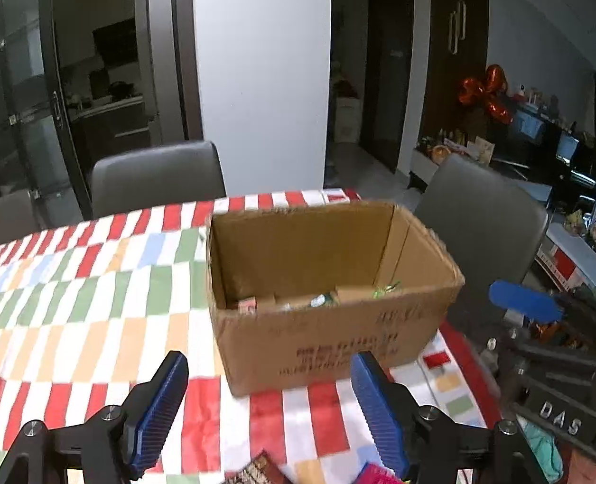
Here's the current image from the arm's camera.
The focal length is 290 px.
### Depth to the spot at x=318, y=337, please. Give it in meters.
I'd say 0.233 m.

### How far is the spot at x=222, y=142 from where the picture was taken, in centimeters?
Close to 129.4 cm.

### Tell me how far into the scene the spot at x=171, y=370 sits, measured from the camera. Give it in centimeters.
Roughly 9.1 cm.

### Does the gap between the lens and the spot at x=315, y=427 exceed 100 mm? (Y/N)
Y

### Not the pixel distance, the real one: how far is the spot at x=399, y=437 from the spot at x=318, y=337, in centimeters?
It's about 17.1 cm.

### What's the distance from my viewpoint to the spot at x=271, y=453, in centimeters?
23.5 cm from the camera.

